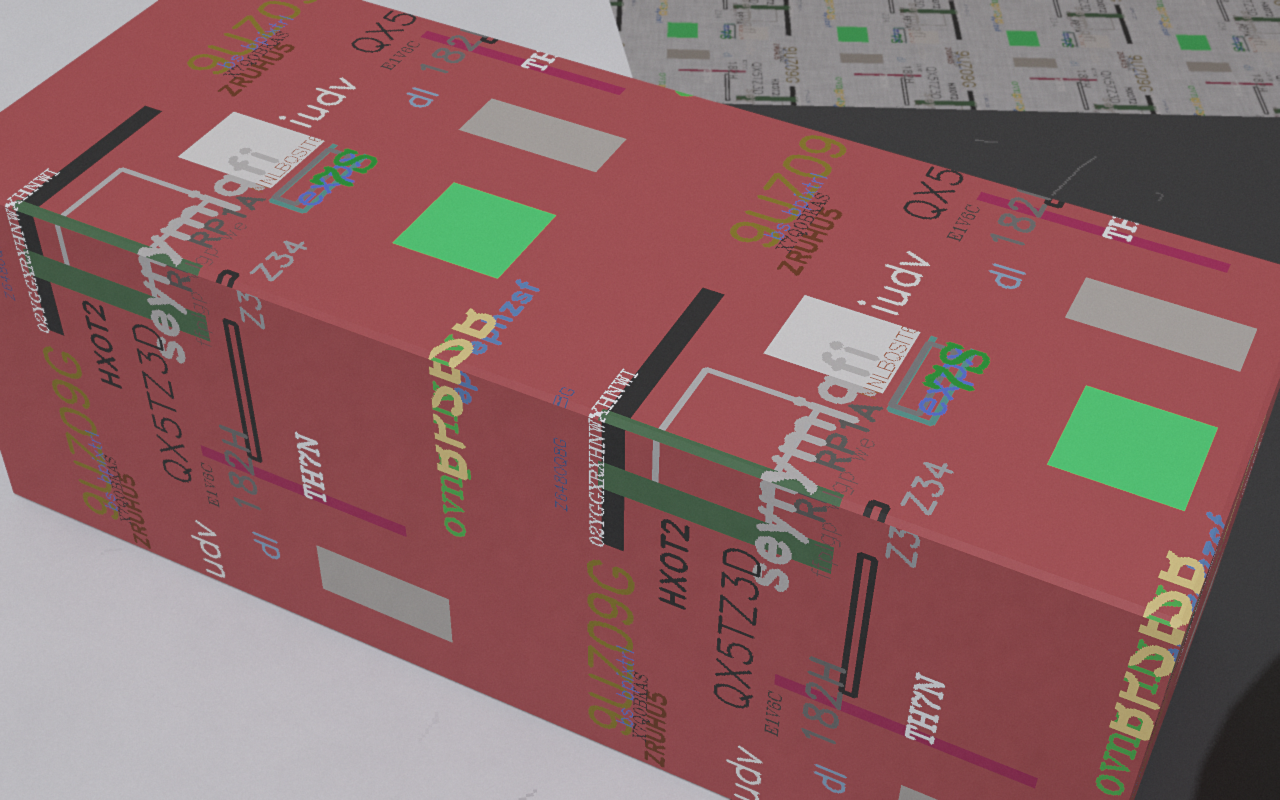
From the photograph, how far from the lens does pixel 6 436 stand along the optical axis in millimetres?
303

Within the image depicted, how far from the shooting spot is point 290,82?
28.7 cm

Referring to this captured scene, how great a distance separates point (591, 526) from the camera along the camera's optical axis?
0.802 feet

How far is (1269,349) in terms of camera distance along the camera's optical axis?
0.793 ft

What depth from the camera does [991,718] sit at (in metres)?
0.230

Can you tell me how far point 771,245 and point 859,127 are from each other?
0.159m

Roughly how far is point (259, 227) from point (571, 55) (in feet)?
0.587

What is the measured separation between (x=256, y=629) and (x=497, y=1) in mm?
203

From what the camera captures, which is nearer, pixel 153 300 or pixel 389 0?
pixel 153 300

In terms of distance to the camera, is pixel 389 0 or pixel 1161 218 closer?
pixel 1161 218

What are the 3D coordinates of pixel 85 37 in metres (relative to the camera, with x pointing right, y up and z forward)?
(-0.131, 0.086, 0.427)

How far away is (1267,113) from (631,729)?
1.891 meters

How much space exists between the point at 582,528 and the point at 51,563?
0.354 ft

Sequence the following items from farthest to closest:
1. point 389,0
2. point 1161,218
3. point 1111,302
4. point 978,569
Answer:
point 389,0 → point 1161,218 → point 1111,302 → point 978,569

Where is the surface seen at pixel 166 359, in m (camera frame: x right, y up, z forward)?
(-0.070, 0.006, 0.267)

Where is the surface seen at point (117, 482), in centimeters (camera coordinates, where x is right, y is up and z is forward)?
(-8.6, -1.4, 29.5)

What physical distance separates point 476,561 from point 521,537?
1.2 centimetres

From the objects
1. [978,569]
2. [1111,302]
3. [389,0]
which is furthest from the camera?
[389,0]

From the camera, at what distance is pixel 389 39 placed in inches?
11.69

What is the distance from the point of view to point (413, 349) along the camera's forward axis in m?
0.240

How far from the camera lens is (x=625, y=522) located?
241 mm

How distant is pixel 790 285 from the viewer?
250mm
